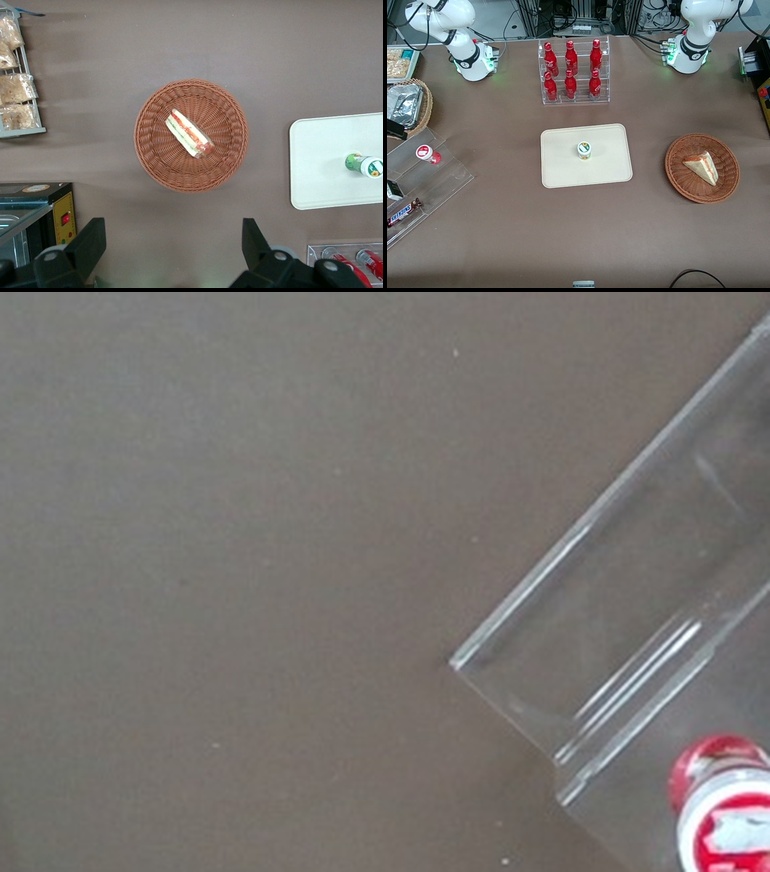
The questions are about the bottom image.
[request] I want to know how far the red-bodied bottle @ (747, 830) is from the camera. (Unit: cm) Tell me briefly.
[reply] 37.3 cm from the camera.
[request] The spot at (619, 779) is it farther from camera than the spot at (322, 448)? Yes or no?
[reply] no
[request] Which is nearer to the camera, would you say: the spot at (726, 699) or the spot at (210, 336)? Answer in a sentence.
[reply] The spot at (726, 699) is the nearer one.
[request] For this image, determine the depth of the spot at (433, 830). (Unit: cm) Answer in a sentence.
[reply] I'd estimate 57.5 cm.
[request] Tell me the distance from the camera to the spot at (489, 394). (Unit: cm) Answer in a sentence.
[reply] It's roughly 54.8 cm from the lens.
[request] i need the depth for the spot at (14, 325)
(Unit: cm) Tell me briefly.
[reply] Roughly 59.3 cm.
